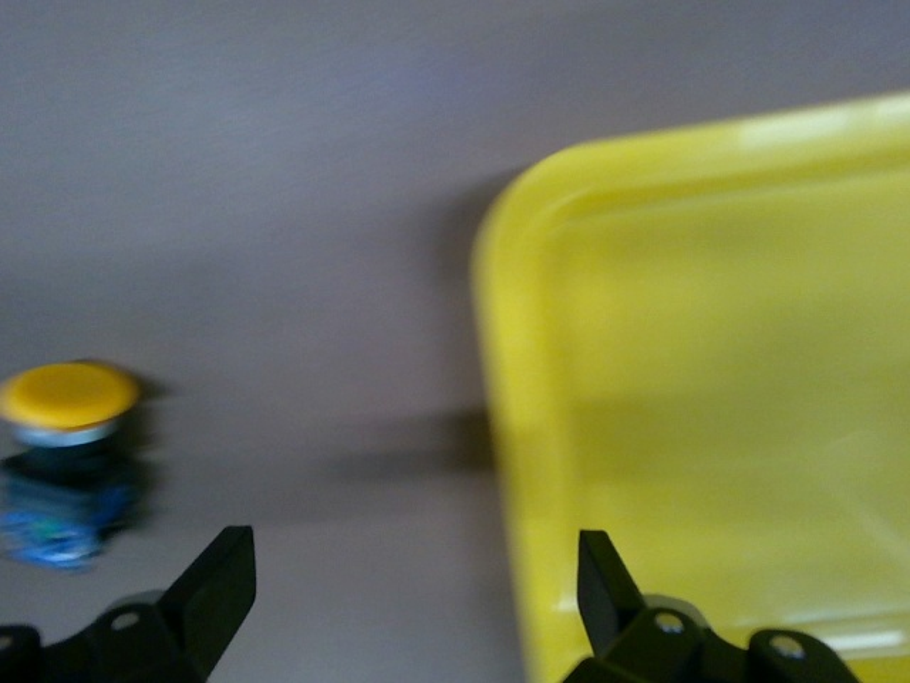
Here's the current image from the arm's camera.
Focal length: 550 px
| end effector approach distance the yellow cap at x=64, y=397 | 37 millimetres. |
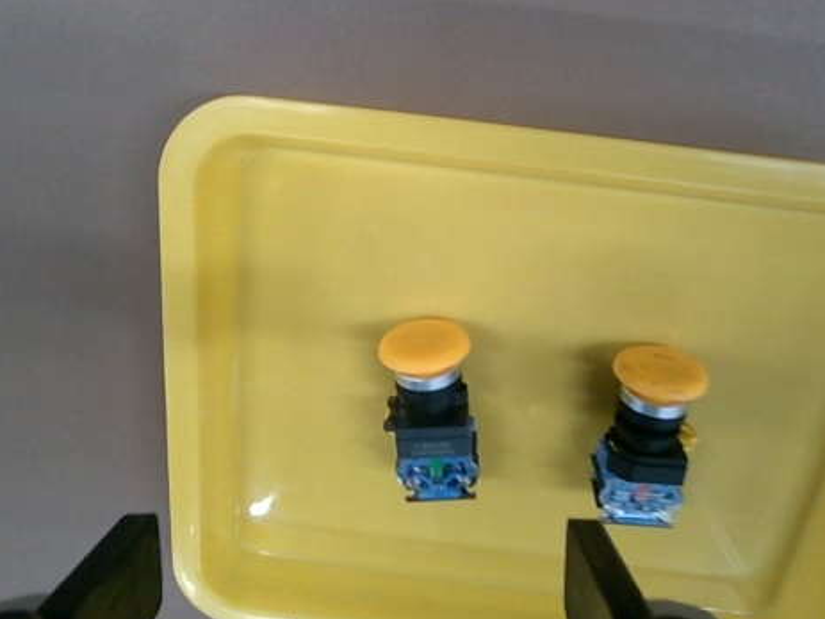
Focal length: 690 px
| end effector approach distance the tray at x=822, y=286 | 136 millimetres. |
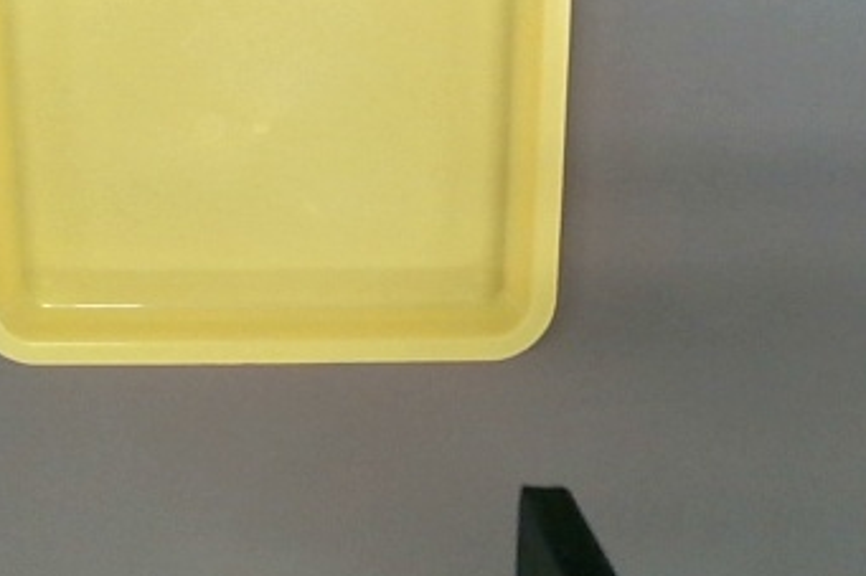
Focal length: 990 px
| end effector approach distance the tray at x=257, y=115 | 404 millimetres. |
